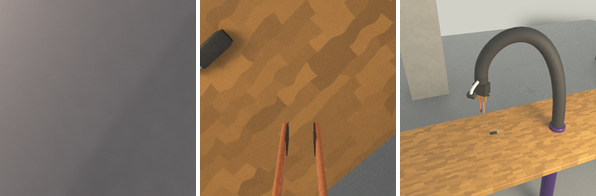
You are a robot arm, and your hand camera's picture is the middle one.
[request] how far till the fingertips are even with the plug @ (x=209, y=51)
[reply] 0.08 metres
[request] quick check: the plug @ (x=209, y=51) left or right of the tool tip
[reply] left
